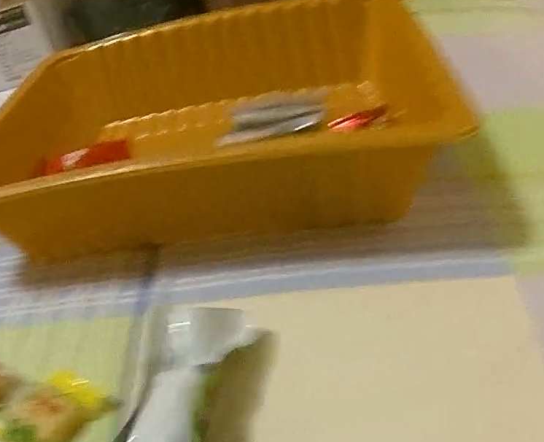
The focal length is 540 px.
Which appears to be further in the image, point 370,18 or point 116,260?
point 370,18

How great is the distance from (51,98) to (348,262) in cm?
25.8

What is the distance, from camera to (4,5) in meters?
0.485

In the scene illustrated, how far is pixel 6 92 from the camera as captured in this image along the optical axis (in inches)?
21.32

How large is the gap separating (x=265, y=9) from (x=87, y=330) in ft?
0.839

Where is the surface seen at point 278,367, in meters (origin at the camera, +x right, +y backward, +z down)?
(0.003, -0.211, 0.058)

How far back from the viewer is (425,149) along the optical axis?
0.229m

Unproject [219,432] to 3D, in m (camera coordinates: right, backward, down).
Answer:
(-0.018, -0.190, 0.078)

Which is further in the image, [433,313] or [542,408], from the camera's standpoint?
[433,313]

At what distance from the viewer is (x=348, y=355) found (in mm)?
210

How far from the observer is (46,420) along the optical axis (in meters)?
0.194

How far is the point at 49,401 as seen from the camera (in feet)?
0.660

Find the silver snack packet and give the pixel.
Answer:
[174, 404]

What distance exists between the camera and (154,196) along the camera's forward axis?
9.73 inches

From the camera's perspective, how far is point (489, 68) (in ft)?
1.290

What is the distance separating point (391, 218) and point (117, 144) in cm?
17.9

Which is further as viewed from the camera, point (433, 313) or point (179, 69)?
point (179, 69)
